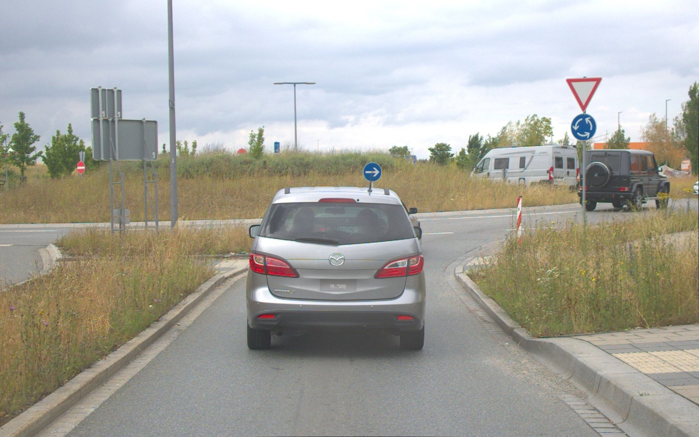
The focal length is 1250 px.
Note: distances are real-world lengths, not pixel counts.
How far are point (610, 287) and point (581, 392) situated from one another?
3.41m

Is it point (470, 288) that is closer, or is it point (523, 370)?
point (523, 370)

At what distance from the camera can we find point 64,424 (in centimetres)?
843

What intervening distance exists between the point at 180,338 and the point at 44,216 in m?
26.3

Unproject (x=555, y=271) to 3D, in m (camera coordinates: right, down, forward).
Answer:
(2.39, 0.65, 14.30)

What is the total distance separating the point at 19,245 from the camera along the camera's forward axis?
97.6 feet

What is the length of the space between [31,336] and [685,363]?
506cm

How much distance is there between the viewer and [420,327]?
11.5 meters

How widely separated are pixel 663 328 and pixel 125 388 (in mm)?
5531

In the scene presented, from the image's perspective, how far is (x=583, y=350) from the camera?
1089 centimetres

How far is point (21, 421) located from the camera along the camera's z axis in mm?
7894

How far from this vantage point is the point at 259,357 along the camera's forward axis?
1170cm

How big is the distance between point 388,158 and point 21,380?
3894 centimetres

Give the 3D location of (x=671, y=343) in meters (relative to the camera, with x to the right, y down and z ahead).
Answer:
(2.87, 1.14, 11.06)

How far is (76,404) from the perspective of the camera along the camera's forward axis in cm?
880

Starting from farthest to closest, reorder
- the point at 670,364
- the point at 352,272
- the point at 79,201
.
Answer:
the point at 79,201, the point at 352,272, the point at 670,364

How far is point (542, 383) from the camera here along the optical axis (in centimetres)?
1032

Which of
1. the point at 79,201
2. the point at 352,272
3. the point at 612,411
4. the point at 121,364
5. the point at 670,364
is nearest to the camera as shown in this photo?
the point at 612,411

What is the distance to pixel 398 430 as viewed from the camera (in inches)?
322

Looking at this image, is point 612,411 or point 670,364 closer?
point 612,411

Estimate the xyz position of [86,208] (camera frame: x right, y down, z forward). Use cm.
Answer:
(-794, -15, 3798)

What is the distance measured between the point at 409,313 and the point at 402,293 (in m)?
0.20

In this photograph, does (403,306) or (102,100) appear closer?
(403,306)
